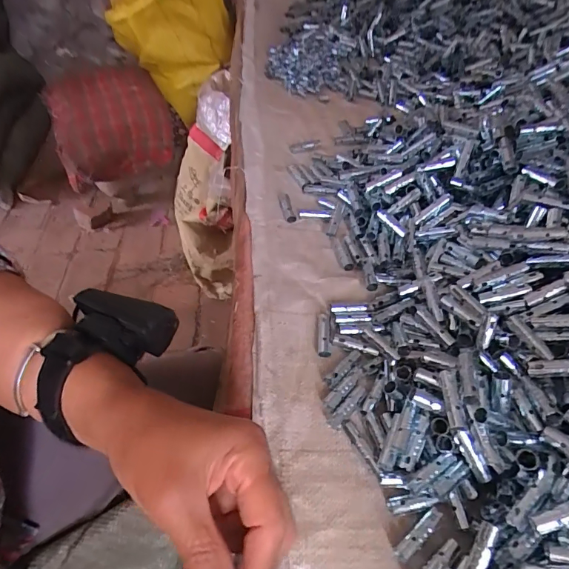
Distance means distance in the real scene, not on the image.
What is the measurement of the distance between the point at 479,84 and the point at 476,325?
15.76 inches

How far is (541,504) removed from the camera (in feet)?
0.83

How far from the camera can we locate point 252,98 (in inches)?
23.34

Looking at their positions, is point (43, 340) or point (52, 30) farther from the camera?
point (52, 30)

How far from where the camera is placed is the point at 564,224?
34.3cm

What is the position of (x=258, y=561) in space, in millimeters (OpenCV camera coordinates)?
(-12, 129, 195)

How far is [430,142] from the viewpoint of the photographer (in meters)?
0.44

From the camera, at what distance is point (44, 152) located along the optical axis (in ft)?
3.43

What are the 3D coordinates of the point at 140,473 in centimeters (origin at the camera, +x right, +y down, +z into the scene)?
(-7.2, 9.5, 21.1)

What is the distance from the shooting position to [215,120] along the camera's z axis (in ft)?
2.54

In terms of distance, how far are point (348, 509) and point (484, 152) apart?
13.72 inches

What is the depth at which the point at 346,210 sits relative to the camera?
1.515ft

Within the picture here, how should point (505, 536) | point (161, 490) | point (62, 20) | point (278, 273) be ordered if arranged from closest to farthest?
point (161, 490) < point (505, 536) < point (278, 273) < point (62, 20)

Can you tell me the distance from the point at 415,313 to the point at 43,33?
3.867ft

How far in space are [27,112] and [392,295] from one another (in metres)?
1.13

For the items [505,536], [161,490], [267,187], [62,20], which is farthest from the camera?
[62,20]

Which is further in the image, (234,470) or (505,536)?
(505,536)

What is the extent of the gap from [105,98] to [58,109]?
9.8cm

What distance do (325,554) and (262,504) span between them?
0.10 metres

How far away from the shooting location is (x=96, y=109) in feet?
2.90

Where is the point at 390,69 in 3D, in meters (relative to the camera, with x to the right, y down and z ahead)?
(0.158, -0.323, 0.630)

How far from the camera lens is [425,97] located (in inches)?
23.12
